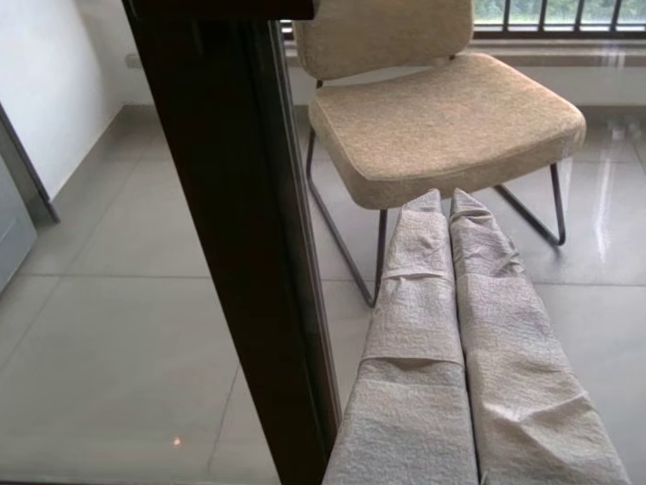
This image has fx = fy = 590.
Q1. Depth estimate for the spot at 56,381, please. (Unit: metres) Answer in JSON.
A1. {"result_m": 1.408}

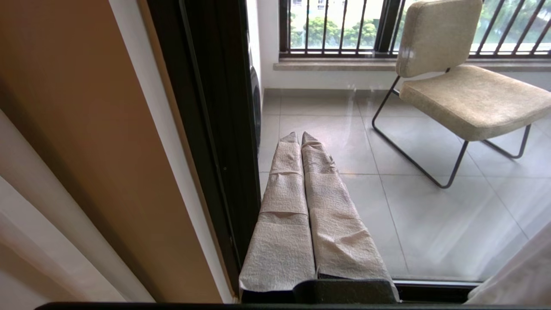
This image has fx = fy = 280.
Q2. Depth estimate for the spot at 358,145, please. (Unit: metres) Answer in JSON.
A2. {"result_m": 1.671}

